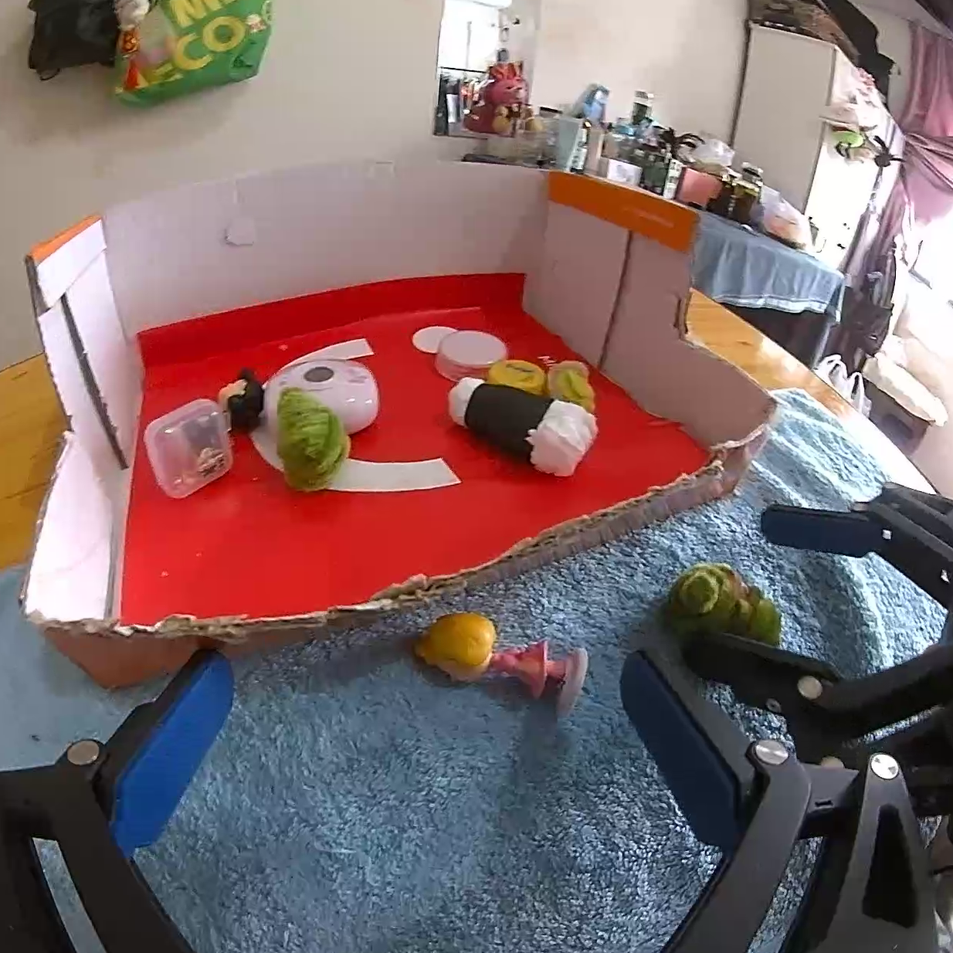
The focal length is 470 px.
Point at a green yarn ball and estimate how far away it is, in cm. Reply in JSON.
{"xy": [311, 442], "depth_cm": 16.3}
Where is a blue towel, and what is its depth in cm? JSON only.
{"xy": [741, 264], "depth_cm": 79.3}
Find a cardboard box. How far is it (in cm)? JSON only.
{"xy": [161, 292], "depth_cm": 21.5}
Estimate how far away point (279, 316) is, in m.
0.26
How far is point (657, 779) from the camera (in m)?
0.11
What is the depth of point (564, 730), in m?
0.13
